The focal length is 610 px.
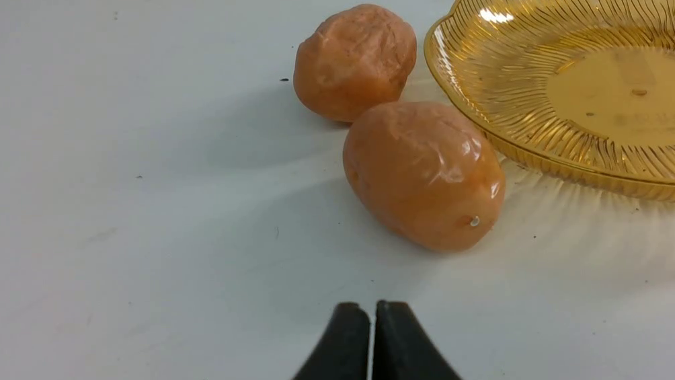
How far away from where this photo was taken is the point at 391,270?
0.908ft

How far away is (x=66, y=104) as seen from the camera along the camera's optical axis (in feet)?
1.384

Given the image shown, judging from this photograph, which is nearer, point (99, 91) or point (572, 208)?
point (572, 208)

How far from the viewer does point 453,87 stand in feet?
1.131

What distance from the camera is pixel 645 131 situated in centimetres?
32.6

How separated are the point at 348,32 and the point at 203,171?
114 millimetres

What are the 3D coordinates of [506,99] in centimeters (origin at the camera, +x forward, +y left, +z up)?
(36.0, -10.1, 5.4)

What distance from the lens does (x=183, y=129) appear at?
1.268 ft

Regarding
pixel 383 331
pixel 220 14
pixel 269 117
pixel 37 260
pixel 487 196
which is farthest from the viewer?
pixel 220 14

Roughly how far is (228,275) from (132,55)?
0.818 ft

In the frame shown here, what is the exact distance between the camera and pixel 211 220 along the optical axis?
0.320 metres

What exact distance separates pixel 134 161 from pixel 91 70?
0.418 ft

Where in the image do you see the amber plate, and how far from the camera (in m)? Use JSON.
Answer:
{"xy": [462, 81], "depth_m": 0.361}

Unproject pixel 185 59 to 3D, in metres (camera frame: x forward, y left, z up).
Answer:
(0.454, 0.112, 0.096)

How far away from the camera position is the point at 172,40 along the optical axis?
0.479 m

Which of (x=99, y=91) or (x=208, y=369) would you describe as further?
(x=99, y=91)

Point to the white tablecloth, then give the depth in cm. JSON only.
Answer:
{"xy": [92, 202], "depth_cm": 34.1}

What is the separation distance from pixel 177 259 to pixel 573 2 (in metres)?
0.306

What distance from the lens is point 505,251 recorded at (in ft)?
0.907
